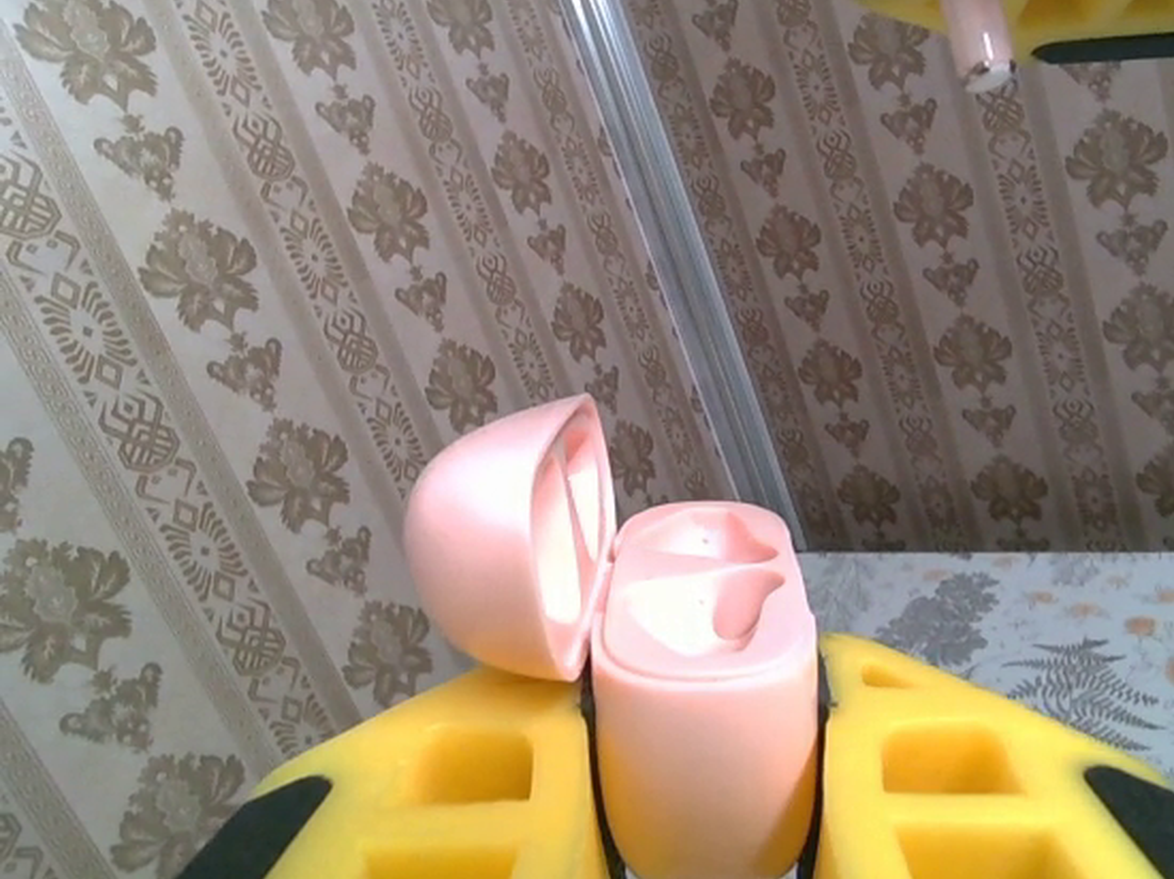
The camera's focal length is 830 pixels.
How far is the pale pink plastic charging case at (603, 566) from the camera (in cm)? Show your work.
Real span ≈ 4.5 cm
Opposite edges: (491, 426), (807, 821)
Span in the image = √((807 - 491)² + (821 - 426)²) = 506 px
Depth = focal length × real span / span in the image = 830 × 4.5 / 506 = 7.4 cm
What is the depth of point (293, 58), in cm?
55.3
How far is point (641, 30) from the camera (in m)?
0.773
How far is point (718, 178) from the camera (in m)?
0.791
